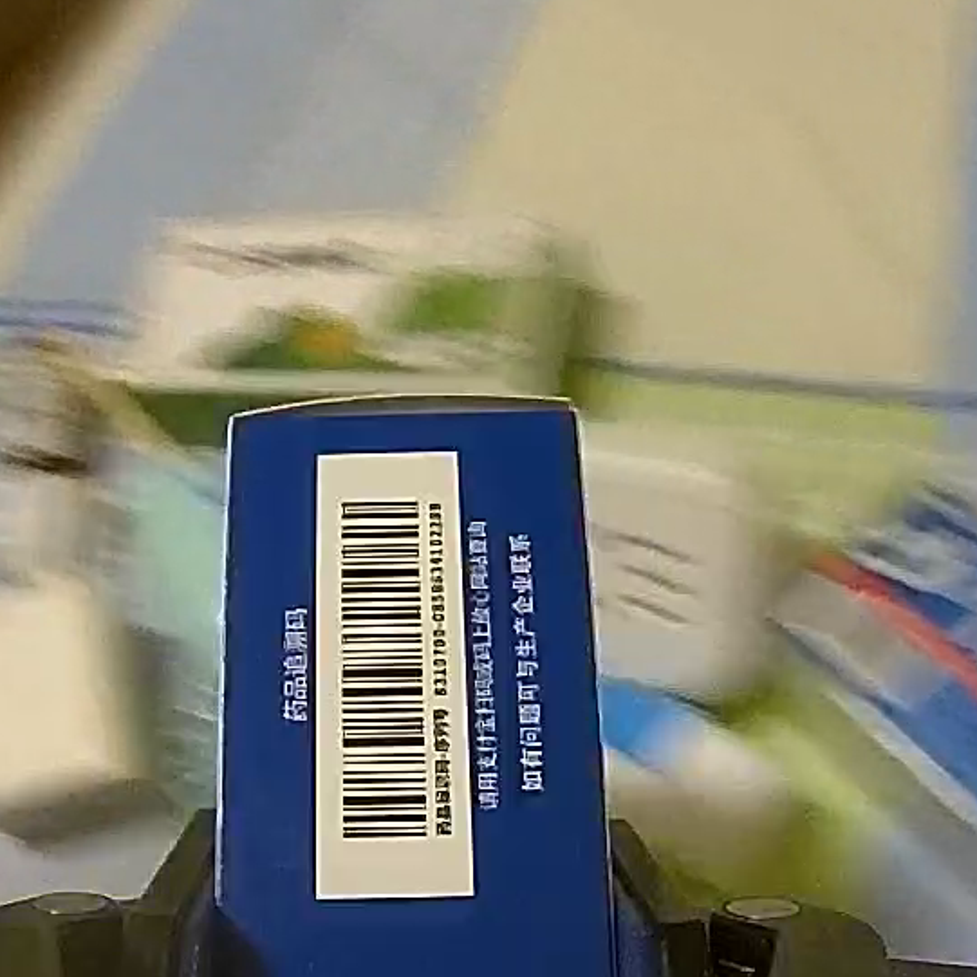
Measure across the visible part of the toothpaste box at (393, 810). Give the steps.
Physical size ≈ 3.4 cm
Edges: (220, 813), (604, 807)
Size in the image = √((604 − 220)² + (813 − 807)²) = 384 px
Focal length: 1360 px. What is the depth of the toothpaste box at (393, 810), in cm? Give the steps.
Depth = focal length × physical size ÷ size in the image = 1360 × 3.4 ÷ 384 = 12.0 cm
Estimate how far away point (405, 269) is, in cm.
34.2
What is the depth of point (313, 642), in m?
0.124
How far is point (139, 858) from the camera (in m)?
0.306
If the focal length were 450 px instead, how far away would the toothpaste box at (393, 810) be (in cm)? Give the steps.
Depth = focal length × physical size ÷ size in the image = 450 × 3.4 ÷ 384 = 4.0 cm
